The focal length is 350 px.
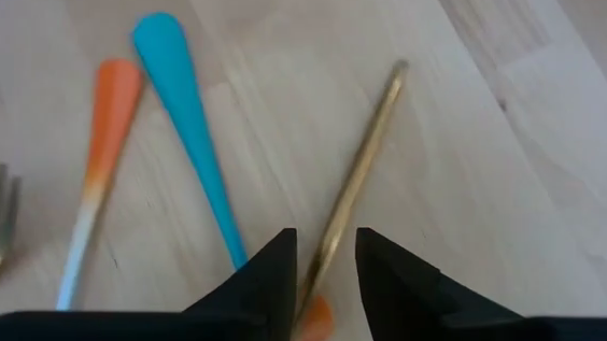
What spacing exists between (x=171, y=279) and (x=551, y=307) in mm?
142

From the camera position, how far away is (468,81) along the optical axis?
144 millimetres

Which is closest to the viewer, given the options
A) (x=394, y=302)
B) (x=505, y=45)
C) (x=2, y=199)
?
(x=394, y=302)

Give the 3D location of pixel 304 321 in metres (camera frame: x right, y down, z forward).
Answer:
(0.000, 0.054, 0.122)

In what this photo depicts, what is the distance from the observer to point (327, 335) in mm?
122

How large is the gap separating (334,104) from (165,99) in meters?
0.065

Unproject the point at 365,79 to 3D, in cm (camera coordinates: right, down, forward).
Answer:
(2.4, -3.6, 14.1)

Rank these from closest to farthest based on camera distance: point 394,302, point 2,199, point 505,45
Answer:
1. point 394,302
2. point 2,199
3. point 505,45

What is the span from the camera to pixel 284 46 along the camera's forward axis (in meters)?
0.141

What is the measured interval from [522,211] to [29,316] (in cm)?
15.3

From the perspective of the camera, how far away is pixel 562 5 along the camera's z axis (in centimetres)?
15.3

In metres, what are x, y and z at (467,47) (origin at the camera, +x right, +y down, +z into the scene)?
(0.067, -0.050, 0.146)

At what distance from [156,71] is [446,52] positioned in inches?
4.56

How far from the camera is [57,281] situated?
0.121 m

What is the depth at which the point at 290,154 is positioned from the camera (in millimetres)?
134

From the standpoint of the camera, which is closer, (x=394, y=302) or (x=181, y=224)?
(x=394, y=302)

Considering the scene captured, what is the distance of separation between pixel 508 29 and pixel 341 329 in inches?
5.48

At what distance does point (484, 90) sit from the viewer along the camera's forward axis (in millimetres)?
144

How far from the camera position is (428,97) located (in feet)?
0.464

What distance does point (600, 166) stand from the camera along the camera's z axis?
0.467ft

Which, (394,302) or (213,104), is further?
(213,104)

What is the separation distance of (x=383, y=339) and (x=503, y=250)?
0.258 ft
